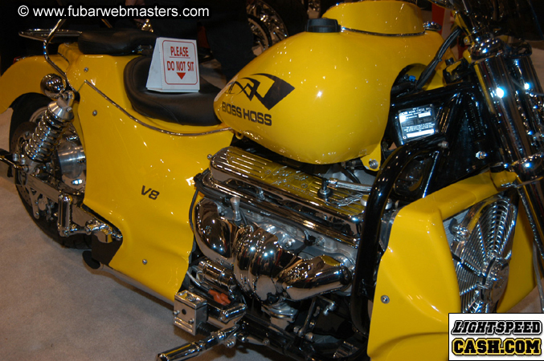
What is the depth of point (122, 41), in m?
2.236
